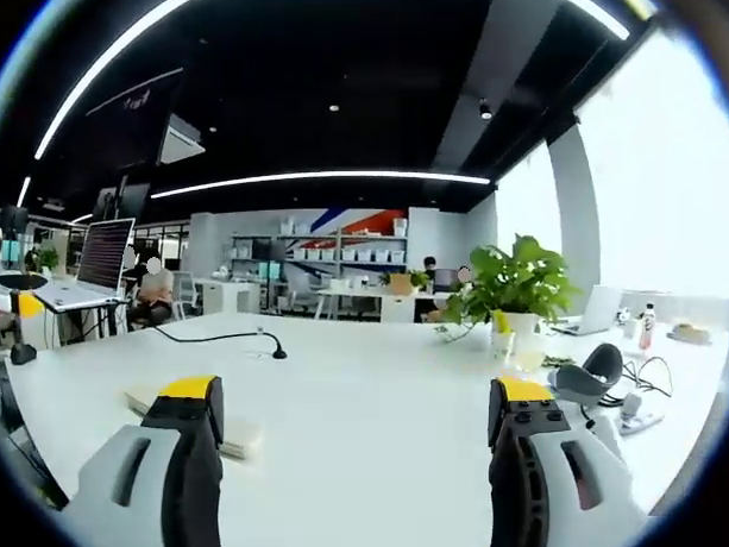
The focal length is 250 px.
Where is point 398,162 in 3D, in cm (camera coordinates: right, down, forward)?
(59.3, -187.7, 392.3)

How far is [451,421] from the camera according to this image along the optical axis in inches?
12.72

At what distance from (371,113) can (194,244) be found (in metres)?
4.899

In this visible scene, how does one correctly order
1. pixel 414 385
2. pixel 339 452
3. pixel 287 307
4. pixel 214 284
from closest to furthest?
pixel 339 452
pixel 414 385
pixel 214 284
pixel 287 307

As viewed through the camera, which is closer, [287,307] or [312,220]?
[287,307]

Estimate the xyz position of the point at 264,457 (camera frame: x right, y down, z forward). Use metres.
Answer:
(-0.116, 0.219, 0.221)

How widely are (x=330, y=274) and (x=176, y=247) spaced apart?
3.910 meters

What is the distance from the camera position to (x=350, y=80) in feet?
6.587

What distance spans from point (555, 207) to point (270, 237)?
5.391 meters

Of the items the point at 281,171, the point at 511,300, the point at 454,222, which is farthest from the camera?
the point at 454,222

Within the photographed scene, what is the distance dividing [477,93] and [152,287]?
4009 mm

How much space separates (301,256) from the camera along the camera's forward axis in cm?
532.4

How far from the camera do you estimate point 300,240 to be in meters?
5.413

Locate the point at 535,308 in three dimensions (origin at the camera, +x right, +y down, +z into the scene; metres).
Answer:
(0.490, 0.102, 0.591)

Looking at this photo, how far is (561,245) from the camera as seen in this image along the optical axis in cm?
216.0

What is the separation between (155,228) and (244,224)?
105.15 inches

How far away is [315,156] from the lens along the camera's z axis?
12.208ft

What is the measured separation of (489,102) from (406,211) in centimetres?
359.0

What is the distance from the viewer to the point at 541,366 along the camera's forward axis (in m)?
0.488

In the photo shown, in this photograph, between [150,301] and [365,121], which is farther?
[365,121]

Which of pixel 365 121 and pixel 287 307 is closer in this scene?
pixel 365 121

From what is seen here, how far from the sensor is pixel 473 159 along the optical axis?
3.563m

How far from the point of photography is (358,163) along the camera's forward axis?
4.013 metres
